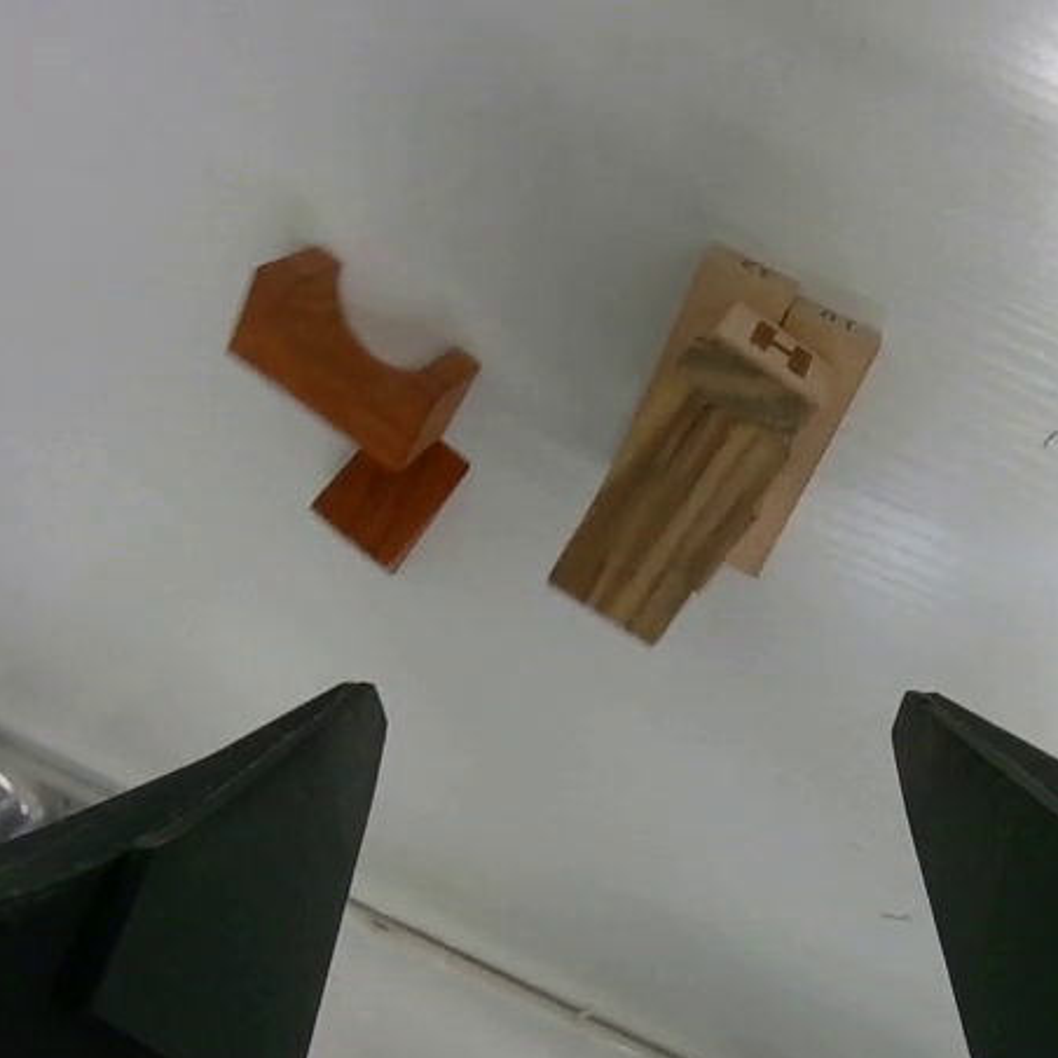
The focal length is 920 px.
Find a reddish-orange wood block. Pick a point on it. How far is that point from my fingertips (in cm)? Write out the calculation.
Where the fingertips would meet: at (631, 707), depth ~ 14.9 cm
Reddish-orange wood block: at (385, 509), depth ~ 28.5 cm
Ahead = object depth - fingertip depth = 28.5 - 14.9 = 13.6 cm
Right of the fingertips ~ -7.9 cm
Down from the fingertips ~ -4.1 cm
Distance = sqrt(ahead**2 + right**2 + down**2) = sqrt(13.6**2 + (-7.9)**2 + (-4.1)**2) = 16.3 cm
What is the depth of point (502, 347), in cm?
26.8
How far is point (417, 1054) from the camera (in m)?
0.470
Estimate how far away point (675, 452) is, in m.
0.188
